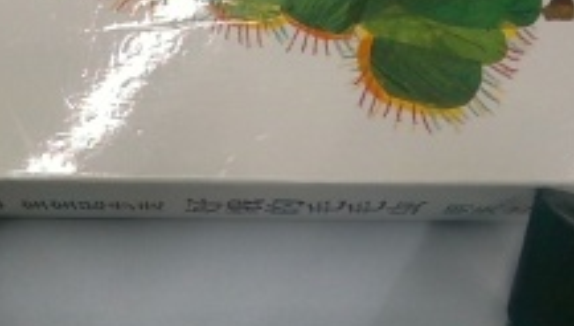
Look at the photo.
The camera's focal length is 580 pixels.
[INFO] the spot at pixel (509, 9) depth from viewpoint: 10.8 cm.
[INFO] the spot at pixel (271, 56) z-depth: 9.7 cm.
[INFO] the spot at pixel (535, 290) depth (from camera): 8.5 cm.
